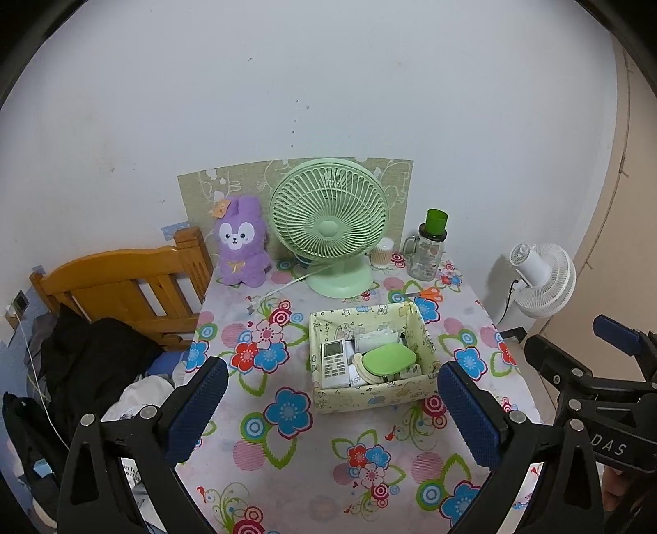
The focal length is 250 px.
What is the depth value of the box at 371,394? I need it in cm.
34.0 cm
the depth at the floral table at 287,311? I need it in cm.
56.4 cm
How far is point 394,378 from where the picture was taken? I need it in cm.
40.2 cm
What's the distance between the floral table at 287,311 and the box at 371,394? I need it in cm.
29.2 cm
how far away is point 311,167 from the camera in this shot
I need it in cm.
36.6 cm
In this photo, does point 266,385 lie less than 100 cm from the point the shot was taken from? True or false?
true
